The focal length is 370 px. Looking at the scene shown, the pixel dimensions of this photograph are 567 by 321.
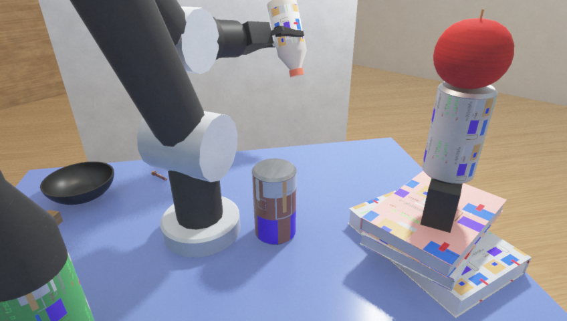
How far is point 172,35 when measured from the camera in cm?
49.3

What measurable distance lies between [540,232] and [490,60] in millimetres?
1541

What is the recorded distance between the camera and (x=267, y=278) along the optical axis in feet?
1.699

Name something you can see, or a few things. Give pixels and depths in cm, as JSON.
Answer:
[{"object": "can", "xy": [457, 132], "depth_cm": 44.3}, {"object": "book", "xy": [428, 241], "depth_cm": 47.5}, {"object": "box", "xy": [440, 205], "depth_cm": 47.7}, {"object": "bowl", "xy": [78, 182], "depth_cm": 72.2}]

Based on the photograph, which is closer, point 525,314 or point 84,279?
point 525,314

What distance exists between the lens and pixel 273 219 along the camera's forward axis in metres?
0.547

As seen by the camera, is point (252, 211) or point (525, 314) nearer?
point (525, 314)

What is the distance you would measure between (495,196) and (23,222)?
0.590m

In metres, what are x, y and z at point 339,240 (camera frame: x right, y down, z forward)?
(0.089, 0.126, 0.585)

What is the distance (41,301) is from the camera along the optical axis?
31.9 centimetres

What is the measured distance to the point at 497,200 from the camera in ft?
1.812

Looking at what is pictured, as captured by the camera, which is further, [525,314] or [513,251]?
[513,251]

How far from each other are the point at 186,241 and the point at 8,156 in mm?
2240

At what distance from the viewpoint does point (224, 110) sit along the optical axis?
1150mm

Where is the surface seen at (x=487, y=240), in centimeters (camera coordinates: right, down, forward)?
(29.6, 11.6, 53.7)

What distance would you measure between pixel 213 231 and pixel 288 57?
1.275ft

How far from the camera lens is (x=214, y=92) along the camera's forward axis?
1.117 m

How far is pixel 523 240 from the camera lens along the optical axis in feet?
5.056
